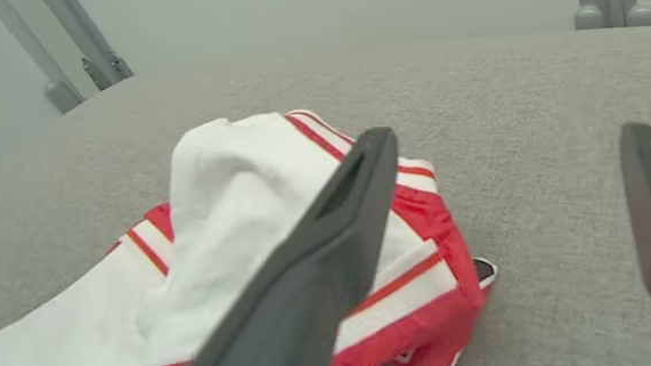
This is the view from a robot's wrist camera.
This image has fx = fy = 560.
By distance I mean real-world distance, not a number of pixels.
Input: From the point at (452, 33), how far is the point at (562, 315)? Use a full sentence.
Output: The point at (452, 33) and the point at (562, 315) sit about 642 mm from each other.
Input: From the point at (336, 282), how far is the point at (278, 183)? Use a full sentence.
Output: The point at (336, 282) and the point at (278, 183) sit about 142 mm from each other.
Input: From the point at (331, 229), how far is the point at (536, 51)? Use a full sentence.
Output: The point at (331, 229) and the point at (536, 51) sit about 340 mm from each other.
